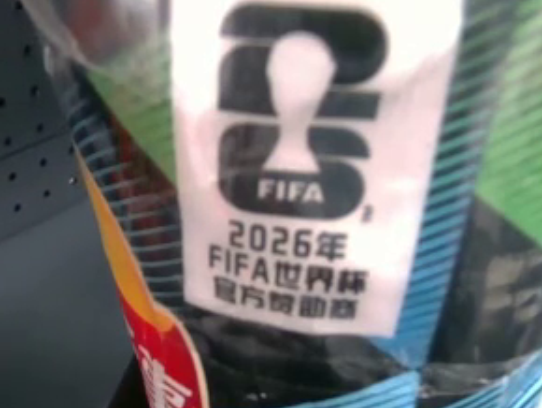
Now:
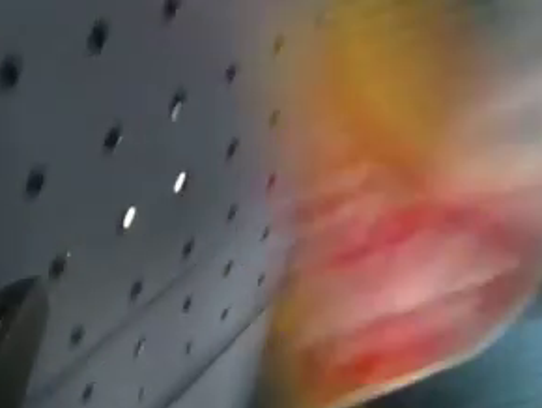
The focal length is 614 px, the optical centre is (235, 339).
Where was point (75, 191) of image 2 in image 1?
out of view
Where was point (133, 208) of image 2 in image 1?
out of view
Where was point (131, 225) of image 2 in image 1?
out of view
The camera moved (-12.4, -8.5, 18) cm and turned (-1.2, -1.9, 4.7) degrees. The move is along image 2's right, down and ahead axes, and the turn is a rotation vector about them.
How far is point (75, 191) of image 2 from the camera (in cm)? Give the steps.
Match in image 1: out of view, so can't triangulate
Depth by eye ≈ 15.1 cm
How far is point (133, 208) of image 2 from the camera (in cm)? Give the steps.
Match in image 1: out of view, so can't triangulate
Depth by eye ≈ 17.4 cm
